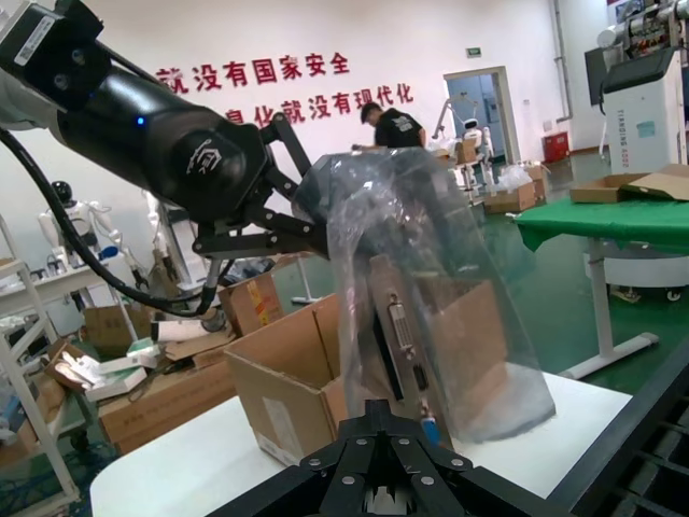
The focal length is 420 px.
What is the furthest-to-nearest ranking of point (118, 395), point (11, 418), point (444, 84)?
1. point (444, 84)
2. point (118, 395)
3. point (11, 418)

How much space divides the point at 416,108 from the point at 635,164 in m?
4.854

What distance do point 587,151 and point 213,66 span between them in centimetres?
670.8

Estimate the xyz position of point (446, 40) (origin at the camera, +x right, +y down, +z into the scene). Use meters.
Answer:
(1.593, -3.539, 6.717)

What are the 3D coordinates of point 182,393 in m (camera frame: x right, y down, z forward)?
(-0.677, 0.546, 1.727)

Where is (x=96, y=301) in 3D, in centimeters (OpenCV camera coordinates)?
(-222.9, 35.6, 372.2)

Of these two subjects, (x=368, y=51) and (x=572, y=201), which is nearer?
(x=572, y=201)

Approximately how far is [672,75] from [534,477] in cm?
230.1

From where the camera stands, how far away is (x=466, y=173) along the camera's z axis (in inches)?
224.55

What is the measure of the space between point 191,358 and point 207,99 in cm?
414.0

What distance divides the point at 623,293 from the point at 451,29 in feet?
19.671

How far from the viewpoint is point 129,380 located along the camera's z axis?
176.7 cm

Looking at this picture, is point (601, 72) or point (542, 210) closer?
point (542, 210)

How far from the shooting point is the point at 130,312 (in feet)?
10.686

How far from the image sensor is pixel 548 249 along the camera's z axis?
340.7 centimetres

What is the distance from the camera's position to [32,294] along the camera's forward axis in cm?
211.5

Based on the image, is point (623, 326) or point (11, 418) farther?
point (623, 326)

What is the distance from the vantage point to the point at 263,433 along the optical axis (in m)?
0.585

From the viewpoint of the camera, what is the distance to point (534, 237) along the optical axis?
1.562 meters

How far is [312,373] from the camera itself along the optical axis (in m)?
0.673

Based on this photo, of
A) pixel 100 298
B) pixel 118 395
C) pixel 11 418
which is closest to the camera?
pixel 11 418

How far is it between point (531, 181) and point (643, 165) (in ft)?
9.417

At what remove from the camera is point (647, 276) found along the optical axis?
81.17 inches
